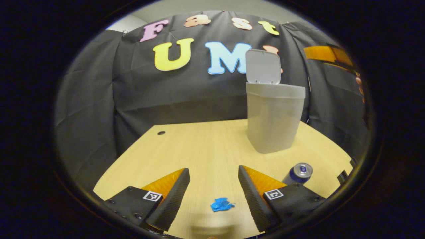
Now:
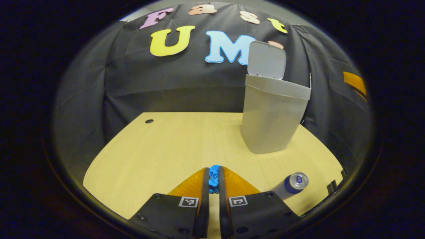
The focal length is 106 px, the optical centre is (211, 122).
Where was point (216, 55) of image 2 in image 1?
[217, 66]
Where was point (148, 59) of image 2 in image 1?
[154, 73]
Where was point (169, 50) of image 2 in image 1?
[173, 64]
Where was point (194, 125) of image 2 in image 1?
[204, 134]
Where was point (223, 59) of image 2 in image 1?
[224, 70]
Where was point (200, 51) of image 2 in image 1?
[202, 63]
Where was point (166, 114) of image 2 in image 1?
[176, 126]
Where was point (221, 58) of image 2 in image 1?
[223, 69]
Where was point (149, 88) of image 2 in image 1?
[158, 101]
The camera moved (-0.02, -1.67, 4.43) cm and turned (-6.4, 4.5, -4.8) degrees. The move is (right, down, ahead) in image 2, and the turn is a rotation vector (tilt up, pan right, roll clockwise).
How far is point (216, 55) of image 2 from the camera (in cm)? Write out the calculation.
Same point in image 1: (217, 66)
Lens distortion: too large to triangulate
Depth ~ 60.9 cm
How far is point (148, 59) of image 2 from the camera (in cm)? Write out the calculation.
Same point in image 1: (154, 73)
Lens distortion: too large to triangulate
Depth ~ 56.7 cm
